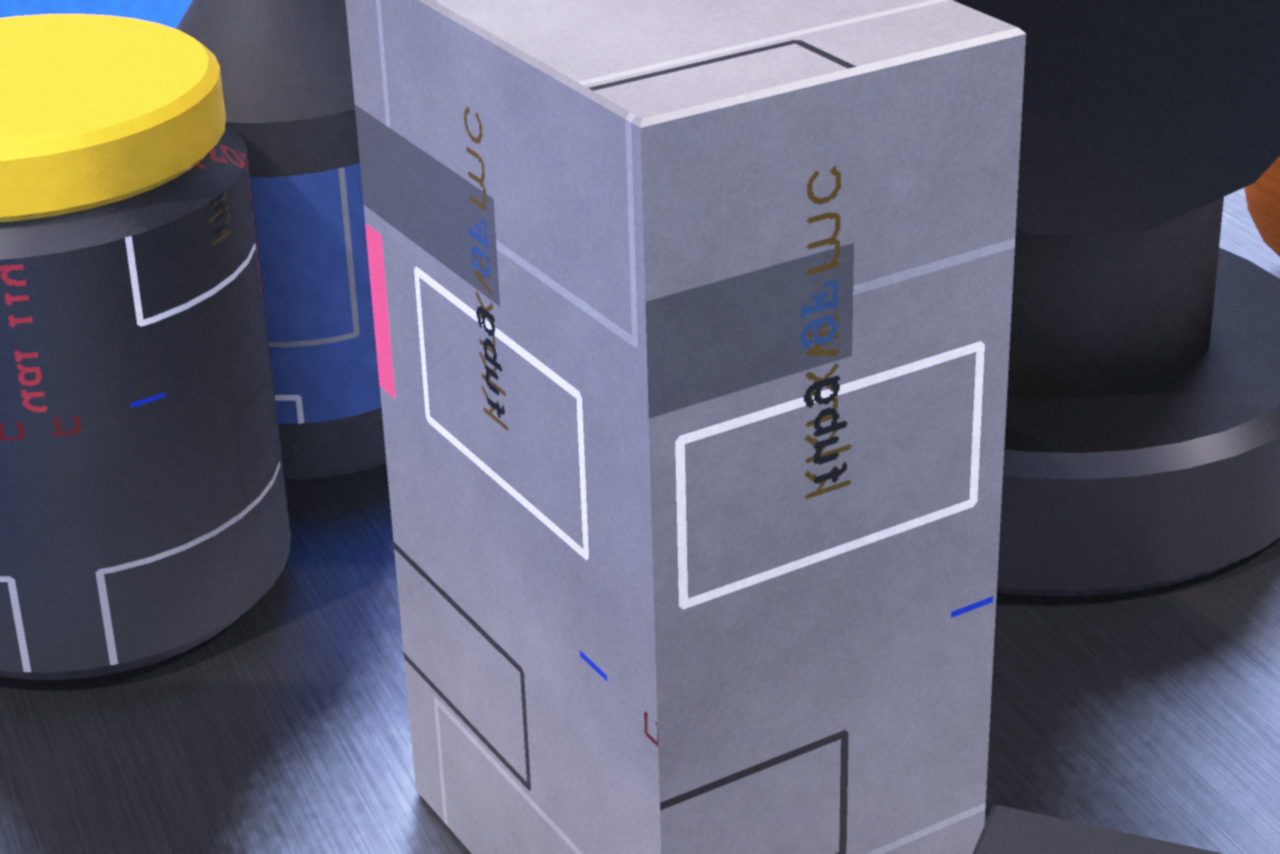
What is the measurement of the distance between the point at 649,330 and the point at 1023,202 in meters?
0.173

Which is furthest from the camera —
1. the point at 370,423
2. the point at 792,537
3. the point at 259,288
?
the point at 370,423

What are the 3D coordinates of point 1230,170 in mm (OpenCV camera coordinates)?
(117, -51, 466)

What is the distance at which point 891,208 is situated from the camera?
33.1 cm

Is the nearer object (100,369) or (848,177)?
(848,177)

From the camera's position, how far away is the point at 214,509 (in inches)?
18.93

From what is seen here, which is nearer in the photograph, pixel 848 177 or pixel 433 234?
pixel 848 177

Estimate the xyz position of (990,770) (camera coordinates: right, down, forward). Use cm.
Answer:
(6.7, 6.6, 45.2)

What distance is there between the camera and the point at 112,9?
3.665 metres

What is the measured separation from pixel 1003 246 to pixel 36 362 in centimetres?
19.6

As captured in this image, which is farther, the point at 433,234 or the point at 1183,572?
the point at 1183,572

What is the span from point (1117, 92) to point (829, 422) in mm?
149

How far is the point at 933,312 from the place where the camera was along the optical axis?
1.127 ft

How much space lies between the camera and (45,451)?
45.6 centimetres

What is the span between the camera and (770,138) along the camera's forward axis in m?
0.315

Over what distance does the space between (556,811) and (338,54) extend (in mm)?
204

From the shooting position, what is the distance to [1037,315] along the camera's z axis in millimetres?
501

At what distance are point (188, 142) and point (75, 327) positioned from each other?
42 millimetres

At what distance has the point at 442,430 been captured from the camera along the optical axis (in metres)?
0.389

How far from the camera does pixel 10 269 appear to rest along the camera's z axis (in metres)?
0.437

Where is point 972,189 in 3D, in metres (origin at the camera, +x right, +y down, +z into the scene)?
(0.048, -0.034, 0.338)

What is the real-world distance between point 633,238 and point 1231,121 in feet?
0.629

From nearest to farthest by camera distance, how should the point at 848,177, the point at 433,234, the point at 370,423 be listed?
the point at 848,177, the point at 433,234, the point at 370,423
